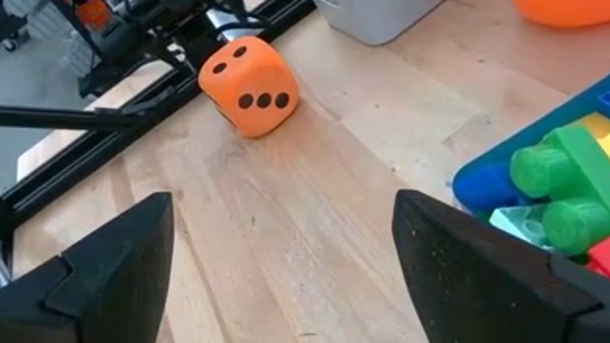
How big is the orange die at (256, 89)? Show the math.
Real size ≈ 10.4 cm
Endpoints: (217, 50), (284, 117)
Apparent size = sqrt((284 - 217)^2 + (117 - 50)^2) = 95 px
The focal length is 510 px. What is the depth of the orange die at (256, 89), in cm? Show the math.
Distance from the camera = focal length * real size / apparent size = 510 * 10.4 / 95 = 55.8 cm
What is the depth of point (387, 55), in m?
0.535
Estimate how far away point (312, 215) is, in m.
0.440
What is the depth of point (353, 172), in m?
0.449
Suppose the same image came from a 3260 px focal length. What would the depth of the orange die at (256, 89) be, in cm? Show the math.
Distance from the camera = focal length * real size / apparent size = 3260 * 10.4 / 95 = 356.9 cm
